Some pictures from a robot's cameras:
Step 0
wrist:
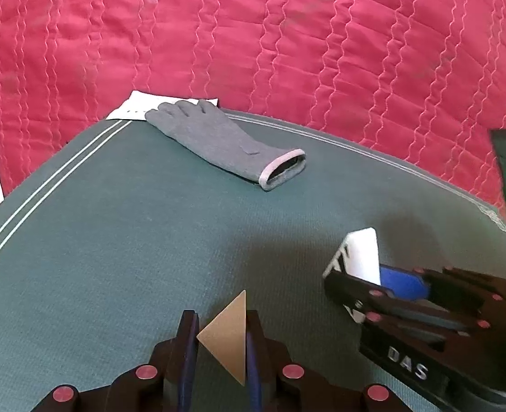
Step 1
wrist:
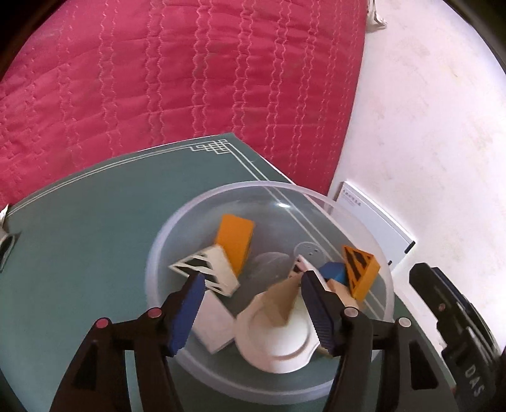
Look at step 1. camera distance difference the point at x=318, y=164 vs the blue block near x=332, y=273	515 mm.
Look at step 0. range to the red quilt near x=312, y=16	356 mm.
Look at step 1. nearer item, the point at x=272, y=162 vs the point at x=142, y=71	The point at x=142, y=71.
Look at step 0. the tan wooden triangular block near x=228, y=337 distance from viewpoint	97 mm.
